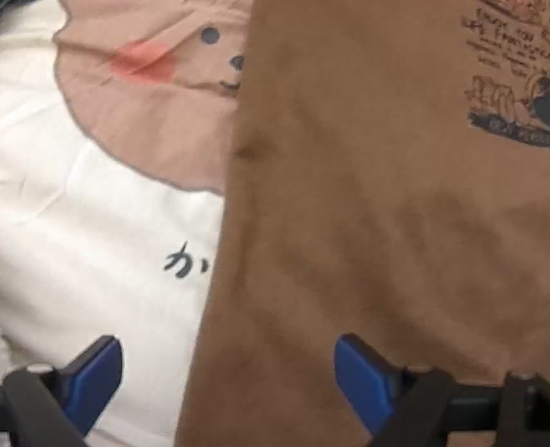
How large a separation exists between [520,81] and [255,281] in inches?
9.69

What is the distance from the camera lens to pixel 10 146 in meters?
0.211

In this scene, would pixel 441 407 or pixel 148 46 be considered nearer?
pixel 441 407

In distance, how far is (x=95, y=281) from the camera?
0.726 feet

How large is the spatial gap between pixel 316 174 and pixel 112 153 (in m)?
0.110

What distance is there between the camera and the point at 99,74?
0.770ft

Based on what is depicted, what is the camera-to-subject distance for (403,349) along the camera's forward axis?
270 mm

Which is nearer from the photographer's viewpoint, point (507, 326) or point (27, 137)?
point (27, 137)

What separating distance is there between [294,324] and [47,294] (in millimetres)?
129

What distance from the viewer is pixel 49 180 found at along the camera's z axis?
0.218 metres

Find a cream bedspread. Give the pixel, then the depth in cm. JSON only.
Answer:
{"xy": [78, 166], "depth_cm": 22.4}

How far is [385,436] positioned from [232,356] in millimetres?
174

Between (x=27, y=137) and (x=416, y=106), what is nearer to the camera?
(x=27, y=137)

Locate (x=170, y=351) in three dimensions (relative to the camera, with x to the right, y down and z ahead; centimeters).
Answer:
(-5.2, 6.5, 23.0)

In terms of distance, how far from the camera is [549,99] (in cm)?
32.0

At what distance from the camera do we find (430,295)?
0.903ft

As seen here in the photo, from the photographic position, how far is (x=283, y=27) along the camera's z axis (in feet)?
0.873

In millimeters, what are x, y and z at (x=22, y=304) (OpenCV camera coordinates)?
(-123, 40, 208)
